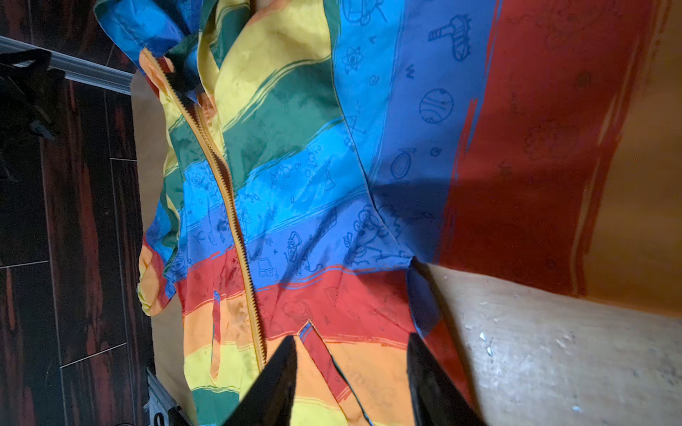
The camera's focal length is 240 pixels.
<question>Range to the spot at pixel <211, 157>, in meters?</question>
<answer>0.277 meters.</answer>
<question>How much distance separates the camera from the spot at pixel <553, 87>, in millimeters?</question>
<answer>106 millimeters.</answer>
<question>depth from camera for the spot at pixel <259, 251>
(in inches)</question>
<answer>9.9 inches.</answer>
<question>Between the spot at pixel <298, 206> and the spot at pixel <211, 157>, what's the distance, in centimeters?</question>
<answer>15.1 centimeters.</answer>
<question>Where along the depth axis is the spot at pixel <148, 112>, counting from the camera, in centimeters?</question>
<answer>52.2 centimeters.</answer>
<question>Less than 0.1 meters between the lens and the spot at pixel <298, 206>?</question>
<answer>Nope.</answer>
